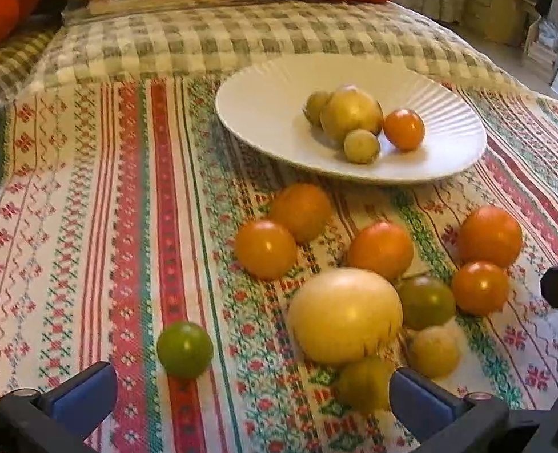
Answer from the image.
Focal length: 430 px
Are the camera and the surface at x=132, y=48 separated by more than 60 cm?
no
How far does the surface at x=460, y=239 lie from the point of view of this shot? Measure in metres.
around 0.253 m
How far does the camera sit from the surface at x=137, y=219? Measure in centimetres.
around 27.9 cm
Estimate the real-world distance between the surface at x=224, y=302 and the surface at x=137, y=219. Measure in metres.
around 0.094 m
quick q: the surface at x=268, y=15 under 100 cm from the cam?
yes
